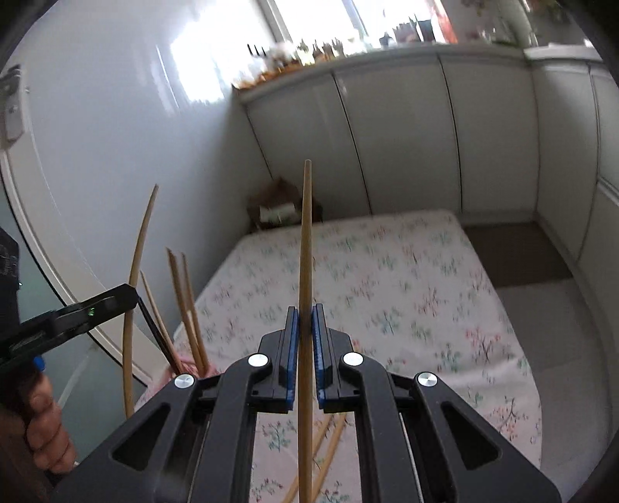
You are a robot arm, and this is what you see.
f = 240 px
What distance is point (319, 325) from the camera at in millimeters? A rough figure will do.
101 mm
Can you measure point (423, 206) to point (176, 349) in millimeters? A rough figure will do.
963 mm
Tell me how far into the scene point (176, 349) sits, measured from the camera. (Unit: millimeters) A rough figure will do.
391 mm
